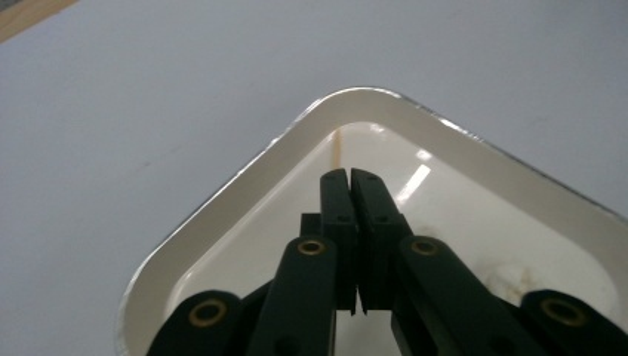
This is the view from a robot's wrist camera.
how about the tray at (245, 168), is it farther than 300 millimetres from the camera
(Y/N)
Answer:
N
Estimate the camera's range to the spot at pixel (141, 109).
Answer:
Approximately 18.4 centimetres.
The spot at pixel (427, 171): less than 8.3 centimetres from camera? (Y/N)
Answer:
N
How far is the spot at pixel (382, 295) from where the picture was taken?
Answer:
The spot at pixel (382, 295) sits about 7.6 centimetres away.
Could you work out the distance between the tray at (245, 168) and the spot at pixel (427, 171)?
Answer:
Just about 8.1 centimetres.
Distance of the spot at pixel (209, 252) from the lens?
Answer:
It's 13.7 centimetres away.
